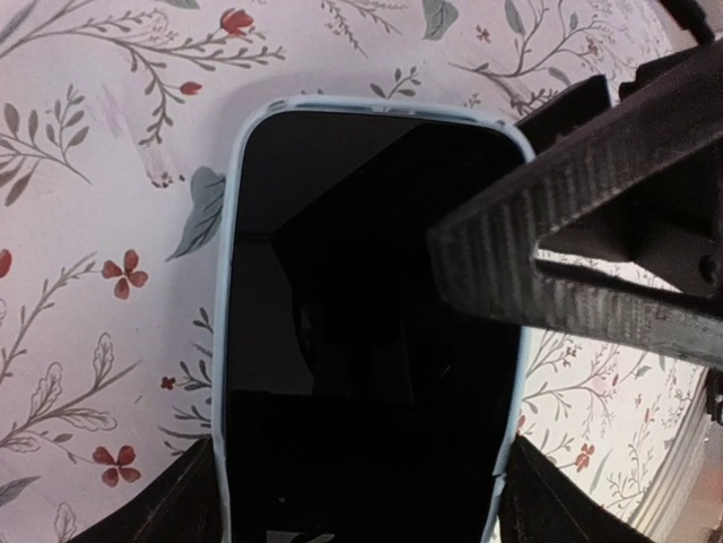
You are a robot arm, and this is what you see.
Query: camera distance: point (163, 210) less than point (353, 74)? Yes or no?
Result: Yes
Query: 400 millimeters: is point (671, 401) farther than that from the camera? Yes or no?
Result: No
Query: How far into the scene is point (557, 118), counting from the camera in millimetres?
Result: About 107 millimeters
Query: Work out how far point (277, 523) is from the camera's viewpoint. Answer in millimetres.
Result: About 86 millimeters
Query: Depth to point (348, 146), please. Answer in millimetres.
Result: About 84 millimeters
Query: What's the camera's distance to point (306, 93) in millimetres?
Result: About 116 millimeters
